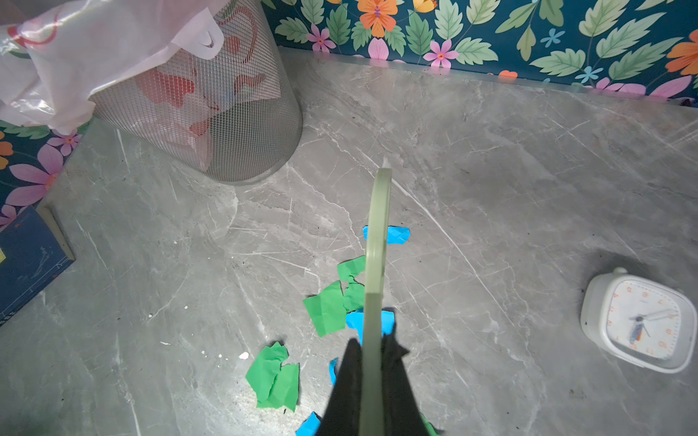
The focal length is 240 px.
**How much distance separates the camera from the point at (80,382)?**
about 35.8 cm

**How much distance separates the camera from the point at (473,75)?**
about 46.0 cm

**How much distance separates the camera from the point at (603,281)?**
about 30.7 cm

